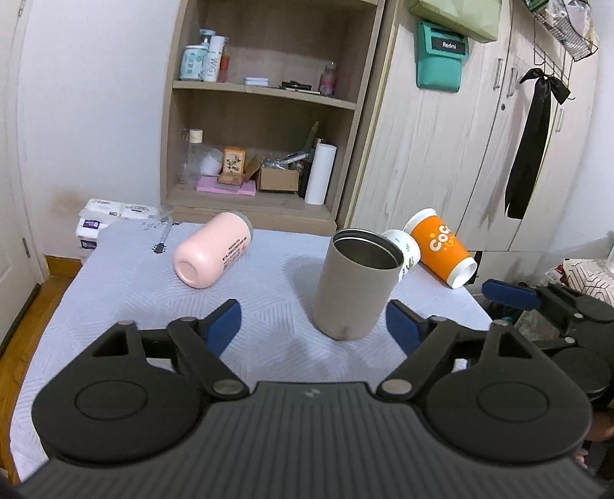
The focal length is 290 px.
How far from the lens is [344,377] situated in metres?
0.252

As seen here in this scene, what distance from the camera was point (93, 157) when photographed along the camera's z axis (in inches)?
33.97

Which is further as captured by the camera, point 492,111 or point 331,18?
point 331,18

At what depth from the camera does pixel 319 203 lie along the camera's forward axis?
0.851 meters

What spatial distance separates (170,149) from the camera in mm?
655

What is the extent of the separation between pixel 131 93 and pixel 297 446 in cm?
113.7

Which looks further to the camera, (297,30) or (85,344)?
(297,30)

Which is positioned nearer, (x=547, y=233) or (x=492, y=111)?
(x=492, y=111)

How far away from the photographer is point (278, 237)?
1.517 feet

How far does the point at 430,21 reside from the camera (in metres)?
0.491

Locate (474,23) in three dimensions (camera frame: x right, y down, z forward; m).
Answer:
(0.372, -0.483, 0.427)

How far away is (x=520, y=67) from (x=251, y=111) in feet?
2.953

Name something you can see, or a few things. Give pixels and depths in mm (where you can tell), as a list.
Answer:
- pink cup [211, 250]: 309 mm
- beige metal-lined tumbler [355, 282]: 254 mm
- wardrobe [461, 154]: 710 mm
- orange paper cup [441, 248]: 438 mm
- white printed paper cup [405, 251]
- pale blue-grey quilted cloth [127, 292]: 278 mm

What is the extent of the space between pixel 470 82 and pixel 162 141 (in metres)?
0.822

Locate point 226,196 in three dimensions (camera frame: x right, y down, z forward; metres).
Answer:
(-0.237, -0.114, 0.778)

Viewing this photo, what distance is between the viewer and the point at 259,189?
84.9cm

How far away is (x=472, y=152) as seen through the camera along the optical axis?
2.345 ft

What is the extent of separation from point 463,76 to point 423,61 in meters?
0.147
